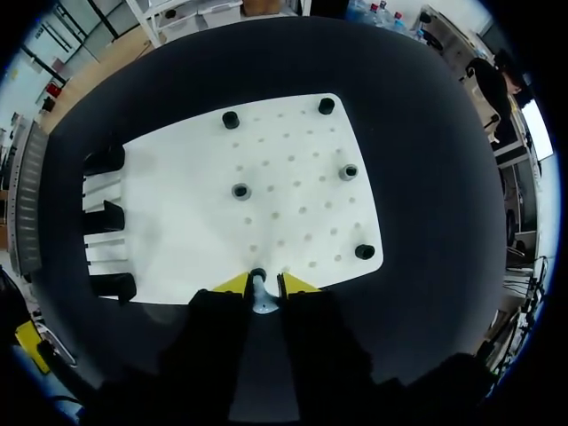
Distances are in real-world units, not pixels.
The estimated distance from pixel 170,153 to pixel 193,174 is 3.3 cm.
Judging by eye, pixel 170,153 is 13.9 cm from the camera.
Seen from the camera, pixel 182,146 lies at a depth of 14.0 cm.
